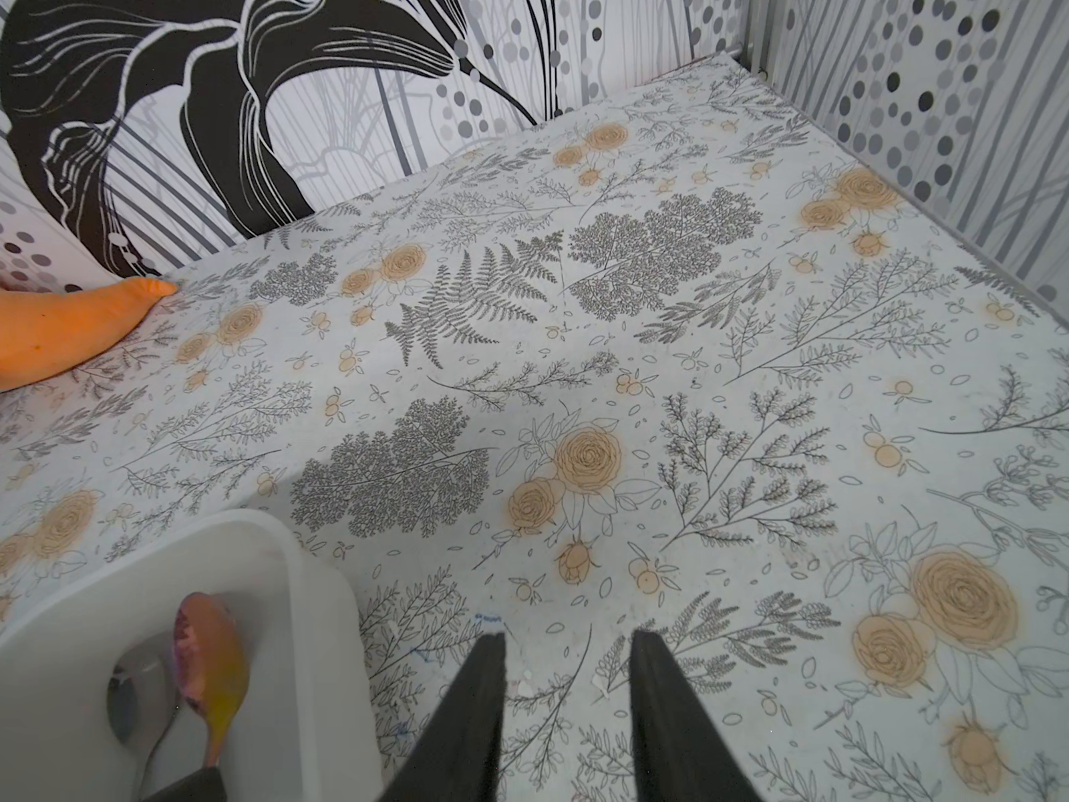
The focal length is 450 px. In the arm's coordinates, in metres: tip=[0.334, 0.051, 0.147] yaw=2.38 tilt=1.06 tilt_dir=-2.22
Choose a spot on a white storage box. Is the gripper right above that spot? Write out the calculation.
White storage box: at (41, 678)
Spot straight below the gripper: (628, 693)
Gap right in the picture ≈ -0.265 m
Gap up in the picture ≈ 0.003 m
Picture right, in the arm's axes = (cos(yaw), sin(yaw)) = (cos(2.38), sin(2.38)) = (-0.724, 0.690)
Picture up, in the arm's axes = (-sin(yaw), cos(yaw)) = (-0.690, -0.724)
Move = gap right × picture right + gap up × picture up = -0.265 × (-0.724, 0.690) + 0.003 × (-0.690, -0.724) = (0.190, -0.185) m
Goal = tip + move = (0.334, 0.051) + (0.190, -0.185) = (0.524, -0.134) m
Length of the move = √(0.190² + (-0.185)²) = 0.265 m
Lined up (within 0.02 m)? 0.265 ≥ 0.02, so no
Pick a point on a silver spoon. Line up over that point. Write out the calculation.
Silver spoon: at (143, 700)
Spot straight below the gripper: (628, 693)
Gap right in the picture ≈ -0.235 m
Gap up in the picture ≈ -0.004 m
Picture right, in the arm's axes = (cos(yaw), sin(yaw)) = (cos(2.38), sin(2.38)) = (-0.724, 0.690)
Picture up, in the arm's axes = (-sin(yaw), cos(yaw)) = (-0.690, -0.724)
Move = gap right × picture right + gap up × picture up = -0.235 × (-0.724, 0.690) + (-0.004) × (-0.690, -0.724) = (0.173, -0.159) m
Goal = tip + move = (0.334, 0.051) + (0.173, -0.159) = (0.507, -0.108) m
Length of the move = √(0.173² + (-0.159)²) = 0.235 m
Lined up before moving (within 0.02 m)? 0.235 ≥ 0.02, so no
